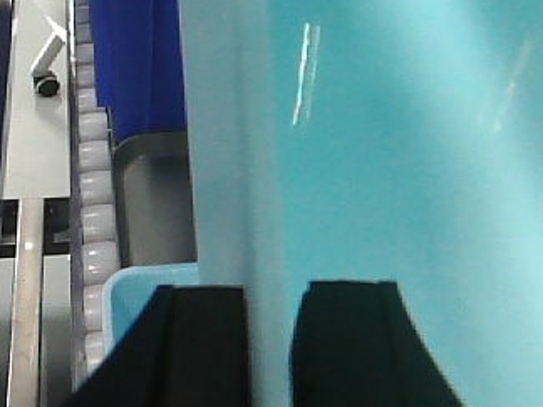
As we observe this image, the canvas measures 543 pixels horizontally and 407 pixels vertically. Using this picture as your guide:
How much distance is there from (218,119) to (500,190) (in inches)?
3.79

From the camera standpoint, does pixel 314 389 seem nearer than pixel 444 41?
Yes

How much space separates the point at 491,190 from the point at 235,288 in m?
0.123

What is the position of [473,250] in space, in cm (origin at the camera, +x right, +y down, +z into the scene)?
(5.2, 1.2, 21.8)

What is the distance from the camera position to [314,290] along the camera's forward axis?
0.108m

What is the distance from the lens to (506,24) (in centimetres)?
22.7

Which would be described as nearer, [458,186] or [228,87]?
[228,87]

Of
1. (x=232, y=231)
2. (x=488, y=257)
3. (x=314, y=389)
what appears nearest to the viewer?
(x=314, y=389)

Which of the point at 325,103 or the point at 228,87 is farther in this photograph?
the point at 325,103

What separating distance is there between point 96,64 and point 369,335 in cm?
52.5

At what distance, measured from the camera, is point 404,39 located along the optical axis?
223 millimetres

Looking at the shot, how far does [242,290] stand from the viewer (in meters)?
0.115

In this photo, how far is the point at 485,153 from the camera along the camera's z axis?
223 mm

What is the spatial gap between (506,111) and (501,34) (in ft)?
0.071

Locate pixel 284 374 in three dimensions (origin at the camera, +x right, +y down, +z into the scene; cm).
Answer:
(0.1, 1.9, 9.5)

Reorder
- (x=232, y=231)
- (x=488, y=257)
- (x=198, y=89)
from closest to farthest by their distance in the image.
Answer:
(x=232, y=231), (x=198, y=89), (x=488, y=257)

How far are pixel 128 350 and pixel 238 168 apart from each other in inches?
1.80

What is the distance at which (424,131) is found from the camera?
224 mm

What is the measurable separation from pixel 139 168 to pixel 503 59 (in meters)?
0.407

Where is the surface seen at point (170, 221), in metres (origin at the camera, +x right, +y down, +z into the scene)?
(-0.070, 0.012, 0.573)

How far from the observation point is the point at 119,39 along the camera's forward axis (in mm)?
556

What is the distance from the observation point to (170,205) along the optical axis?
0.583 metres

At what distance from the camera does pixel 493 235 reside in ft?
0.718
